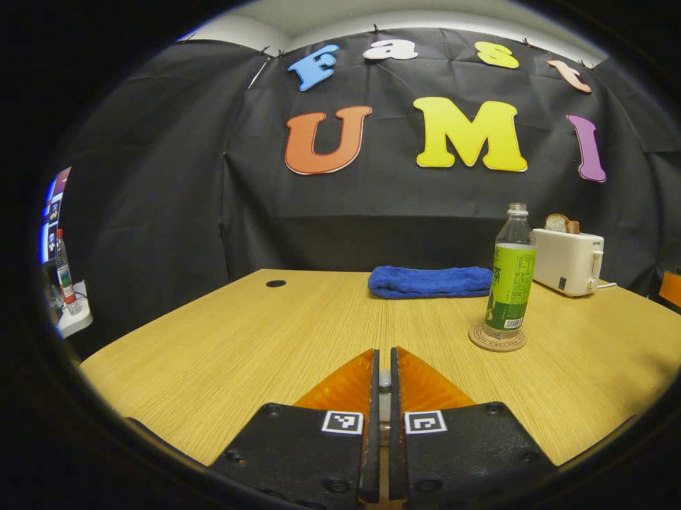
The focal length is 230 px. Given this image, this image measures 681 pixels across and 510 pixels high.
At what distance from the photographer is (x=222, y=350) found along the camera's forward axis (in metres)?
0.257

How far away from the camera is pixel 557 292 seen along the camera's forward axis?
1.056ft

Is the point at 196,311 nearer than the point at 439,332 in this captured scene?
No

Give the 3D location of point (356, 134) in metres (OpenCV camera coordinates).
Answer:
(0.031, -0.431, 0.620)

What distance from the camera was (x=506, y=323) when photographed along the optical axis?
0.217 metres

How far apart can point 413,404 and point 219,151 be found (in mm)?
958

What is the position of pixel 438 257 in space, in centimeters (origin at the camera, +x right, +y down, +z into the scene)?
(26.6, 0.7, 58.0)

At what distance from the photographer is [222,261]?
0.774 m

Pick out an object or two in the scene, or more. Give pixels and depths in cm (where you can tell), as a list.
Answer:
- wooden table [235, 353]: 25.5 cm
- clear water bottle [511, 283]
- round coaster [498, 343]: 21.5 cm
- small white lid knob [384, 382]: 10.1 cm
- folded blue towel [430, 281]: 45.4 cm
- side shelf [69, 319]

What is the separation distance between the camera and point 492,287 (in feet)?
0.775

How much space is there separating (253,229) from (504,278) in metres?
0.760

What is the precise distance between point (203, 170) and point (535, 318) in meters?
1.033

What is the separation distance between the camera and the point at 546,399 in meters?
0.099

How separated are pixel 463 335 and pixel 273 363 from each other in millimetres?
256

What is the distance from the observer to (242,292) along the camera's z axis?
0.514 m

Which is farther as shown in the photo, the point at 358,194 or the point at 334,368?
the point at 358,194

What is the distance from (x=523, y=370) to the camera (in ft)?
0.512

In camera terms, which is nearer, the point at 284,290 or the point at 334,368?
the point at 334,368
